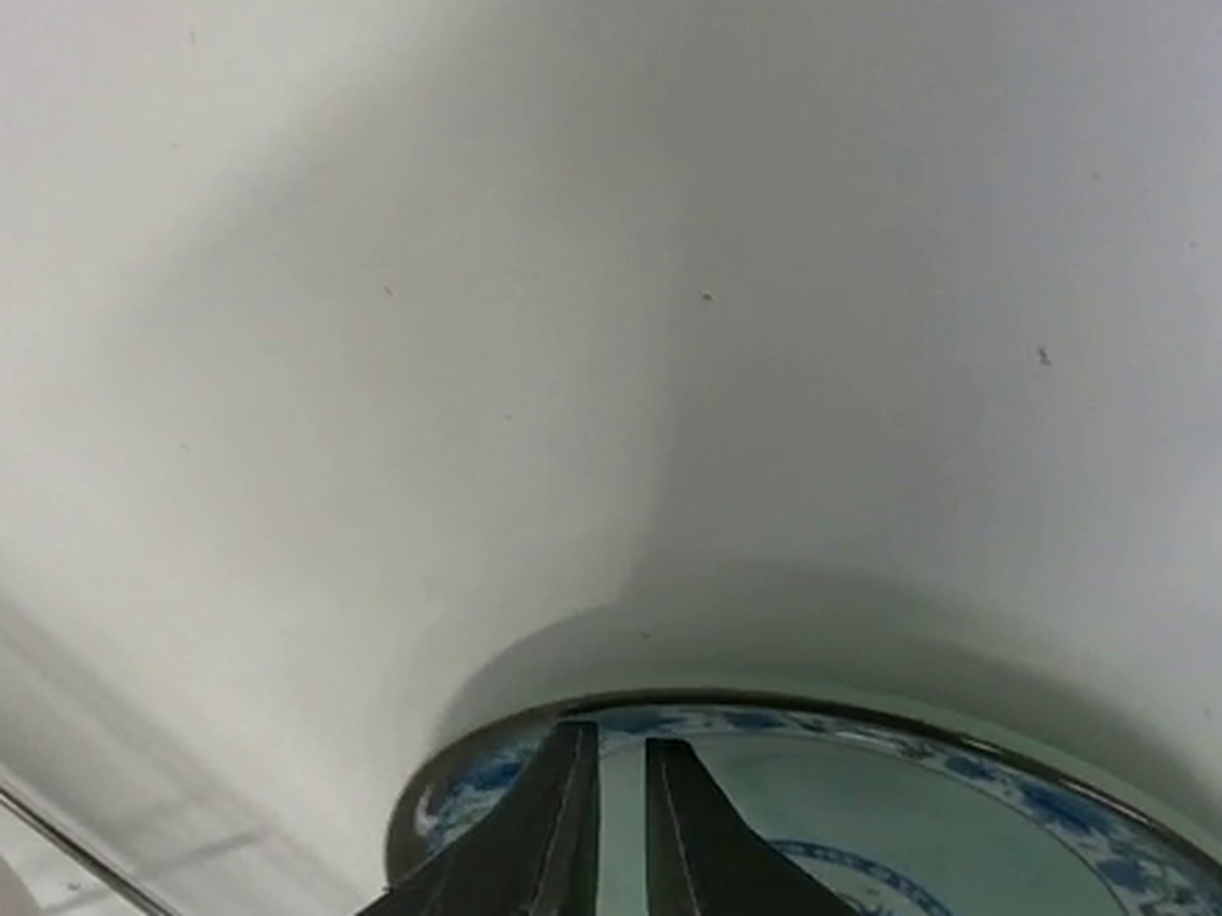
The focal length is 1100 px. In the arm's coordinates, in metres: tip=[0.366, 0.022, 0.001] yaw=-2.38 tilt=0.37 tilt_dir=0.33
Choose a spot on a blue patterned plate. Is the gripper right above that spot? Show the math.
Blue patterned plate: at (950, 836)
Going straight down, the gripper lands at: (634, 708)
Gap right in the picture ≈ 0.046 m
Gap up in the picture ≈ -0.014 m
Picture right, in the arm's axes = (cos(yaw), sin(yaw)) = (cos(-2.38), sin(-2.38)) = (-0.724, -0.690)
Picture up, in the arm's axes = (-sin(yaw), cos(yaw)) = (0.690, -0.724)
Move = gap right × picture right + gap up × picture up = 0.046 × (-0.724, -0.690) + (-0.014) × (0.690, -0.724) = (-0.043, -0.022) m
Target = tip + move = (0.366, 0.022) + (-0.043, -0.022) = (0.323, 0.000) m
Length of the move = √((-0.043)² + (-0.022)²) = 0.048 m
Lined up (within 0.02 m)? 0.048 ≥ 0.02, so no
